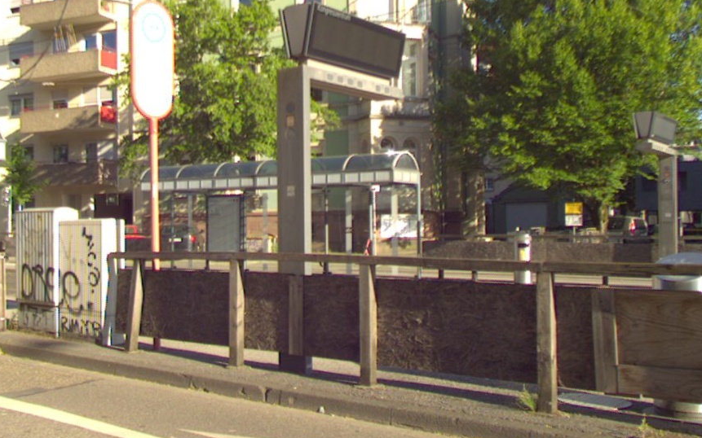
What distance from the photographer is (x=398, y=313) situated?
6.46 metres

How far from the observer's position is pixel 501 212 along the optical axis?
172 ft

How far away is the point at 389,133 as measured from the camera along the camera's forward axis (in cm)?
3502

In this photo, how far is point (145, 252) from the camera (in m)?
8.06

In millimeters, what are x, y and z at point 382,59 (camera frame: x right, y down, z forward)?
(295, -1556, 8247)

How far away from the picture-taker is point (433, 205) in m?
39.9

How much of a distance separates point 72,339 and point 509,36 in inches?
1123

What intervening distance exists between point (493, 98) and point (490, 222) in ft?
69.0

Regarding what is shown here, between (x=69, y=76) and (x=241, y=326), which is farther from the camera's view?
(x=69, y=76)

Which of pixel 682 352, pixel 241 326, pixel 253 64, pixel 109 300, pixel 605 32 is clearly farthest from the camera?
pixel 253 64

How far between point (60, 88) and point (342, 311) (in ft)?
127

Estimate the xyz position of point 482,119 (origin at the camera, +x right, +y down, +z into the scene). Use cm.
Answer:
(491, -372, 3203)

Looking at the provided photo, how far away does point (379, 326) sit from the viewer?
21.4 feet

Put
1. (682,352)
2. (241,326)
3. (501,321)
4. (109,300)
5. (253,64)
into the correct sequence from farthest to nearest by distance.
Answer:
(253,64)
(109,300)
(241,326)
(501,321)
(682,352)

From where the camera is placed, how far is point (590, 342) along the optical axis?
5665mm

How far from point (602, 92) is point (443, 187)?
1103 cm

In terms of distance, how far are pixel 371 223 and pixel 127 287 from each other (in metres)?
12.6

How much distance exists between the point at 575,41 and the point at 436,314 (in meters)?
25.5

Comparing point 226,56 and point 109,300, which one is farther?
point 226,56

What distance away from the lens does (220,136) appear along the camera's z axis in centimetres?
2979

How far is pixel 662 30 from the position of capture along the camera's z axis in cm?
3038

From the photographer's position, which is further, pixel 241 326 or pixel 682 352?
pixel 241 326

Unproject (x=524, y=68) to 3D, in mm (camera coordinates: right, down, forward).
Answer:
(6149, -5293, 30479)
